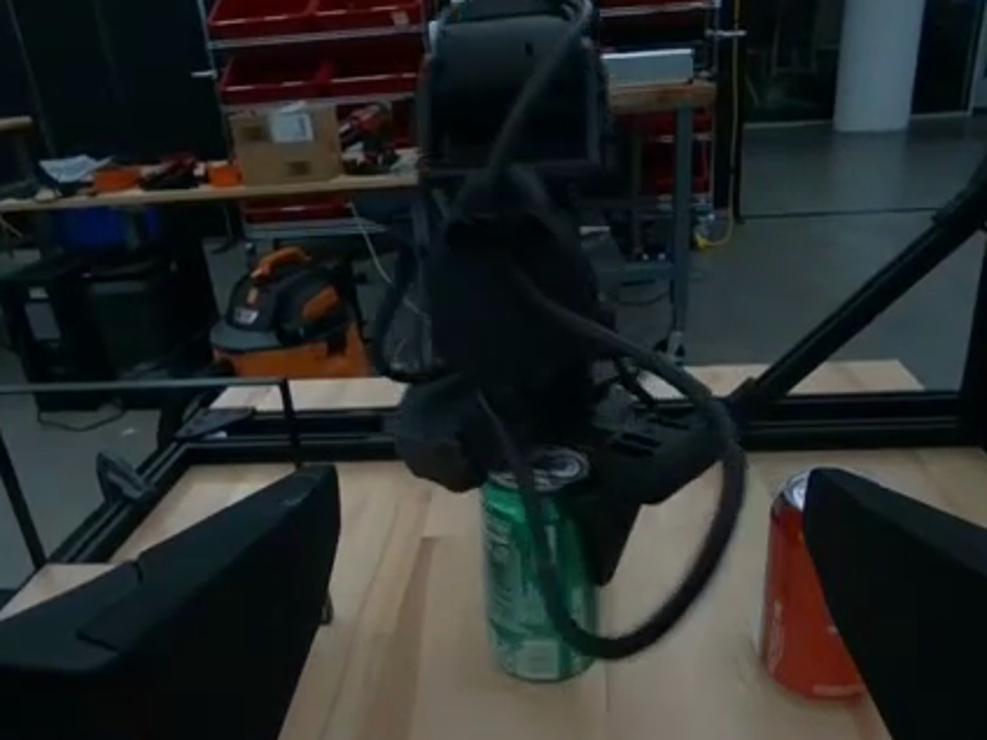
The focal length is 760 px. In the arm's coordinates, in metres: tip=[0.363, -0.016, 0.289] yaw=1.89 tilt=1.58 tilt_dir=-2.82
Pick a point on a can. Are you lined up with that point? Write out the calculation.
Can: pixel (526, 582)
Going straight down, the gripper lands: below the image
Gap right in the image ≈ -0.016 m
Gap up in the image ≈ 0.236 m
Image right, in the arm's axes = (cos(yaw), sin(yaw)) = (cos(1.89), sin(1.89)) = (-0.314, 0.949)
Image up, in the arm's axes = (-sin(yaw), cos(yaw)) = (-0.949, -0.314)
Move = gap right × image right + gap up × image up = -0.016 × (-0.314, 0.949) + 0.236 × (-0.949, -0.314) = (-0.219, -0.089) m
New position = tip + move = (0.363, -0.016) + (-0.219, -0.089) = (0.144, -0.105) m
Length of the move = √((-0.219)² + (-0.089)²) = 0.236 m
Lined up (within 0.02 m)? 0.236 ≥ 0.02, so no
